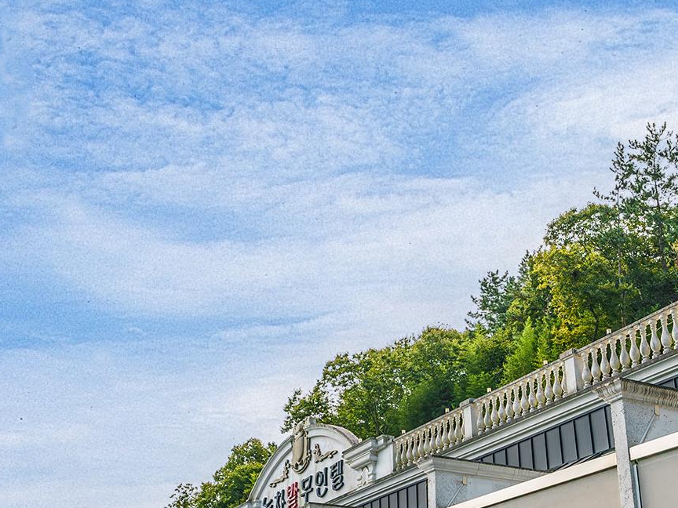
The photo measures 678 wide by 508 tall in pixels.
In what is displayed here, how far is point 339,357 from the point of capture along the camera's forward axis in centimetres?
4910

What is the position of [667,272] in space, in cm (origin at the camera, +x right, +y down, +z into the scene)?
(1388, 80, 3877)

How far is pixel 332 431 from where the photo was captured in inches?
1165

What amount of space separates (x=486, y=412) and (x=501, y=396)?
0.64 metres

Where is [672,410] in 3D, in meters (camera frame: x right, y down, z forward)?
(4.32, 2.03, 11.85)

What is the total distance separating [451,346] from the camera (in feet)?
154

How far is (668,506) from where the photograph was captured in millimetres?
10823

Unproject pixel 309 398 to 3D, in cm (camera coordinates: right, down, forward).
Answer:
(-151, 775, 4936)

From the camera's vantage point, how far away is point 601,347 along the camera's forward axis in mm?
19583

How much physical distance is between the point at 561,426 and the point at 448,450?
4446 millimetres

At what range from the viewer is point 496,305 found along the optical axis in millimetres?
54422

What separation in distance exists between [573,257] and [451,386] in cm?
1169

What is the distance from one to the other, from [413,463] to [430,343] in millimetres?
23343

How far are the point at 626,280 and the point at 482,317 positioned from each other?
17779 mm

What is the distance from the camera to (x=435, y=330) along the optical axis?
48.6 metres

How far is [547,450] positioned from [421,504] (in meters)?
4.47

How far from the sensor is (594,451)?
739 inches

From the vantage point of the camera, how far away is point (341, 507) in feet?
60.4
